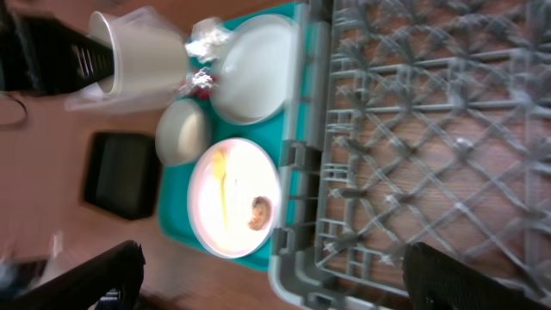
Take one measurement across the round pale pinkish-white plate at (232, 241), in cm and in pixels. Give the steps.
Physical span ≈ 18.7 cm
Edges: (234, 139), (234, 257)
Apparent span = 257 − 139 = 118 px
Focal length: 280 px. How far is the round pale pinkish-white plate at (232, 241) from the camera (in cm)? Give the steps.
Depth = focal length × physical span / apparent span = 280 × 18.7 / 118 = 44.4 cm
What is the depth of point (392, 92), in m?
0.335
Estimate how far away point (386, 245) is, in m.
0.316
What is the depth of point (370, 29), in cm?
35.7
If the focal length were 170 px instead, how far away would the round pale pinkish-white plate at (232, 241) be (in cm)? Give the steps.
Depth = focal length × physical span / apparent span = 170 × 18.7 / 118 = 26.9 cm
